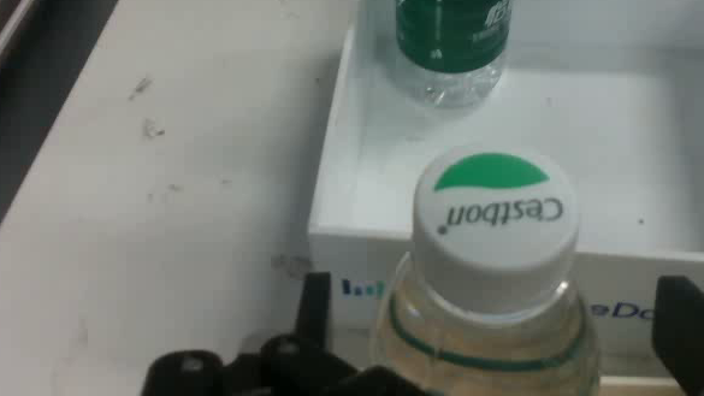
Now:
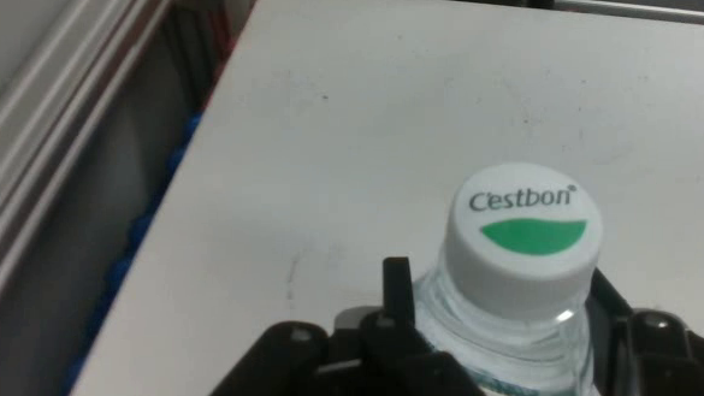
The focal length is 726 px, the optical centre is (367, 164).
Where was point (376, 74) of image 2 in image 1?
out of view
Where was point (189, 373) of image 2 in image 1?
[193, 52]
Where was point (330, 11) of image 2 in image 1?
out of view
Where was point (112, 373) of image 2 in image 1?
[121, 57]
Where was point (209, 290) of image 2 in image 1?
out of view
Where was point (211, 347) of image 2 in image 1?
[211, 33]
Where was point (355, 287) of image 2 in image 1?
out of view
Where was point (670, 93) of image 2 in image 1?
out of view
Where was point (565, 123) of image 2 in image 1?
out of view
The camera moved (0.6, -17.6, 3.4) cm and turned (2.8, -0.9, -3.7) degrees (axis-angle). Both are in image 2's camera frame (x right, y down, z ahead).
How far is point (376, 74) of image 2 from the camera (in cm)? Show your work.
Same point in image 1: out of view, so can't triangulate
Depth by eye ≈ 58.8 cm
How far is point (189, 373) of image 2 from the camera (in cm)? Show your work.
Same point in image 1: (193, 52)
Lens distortion: small
Corrected for the turn = (193, 52) rotated by (-2.8, 0.9, 3.7) degrees = (212, 78)
Disparity in y = 78 - 373 = -295 px
Pixels from centre = 78 - 164 = -86 px
Depth = (focal length * move down - pixels from centre * move ahead) / disparity = (726 * (-17.6) - (-86) * 3.4) / (-295) = (-12777.6 - (-292.4)) / (-295) = -12485.2 / (-295) = 42.3 cm
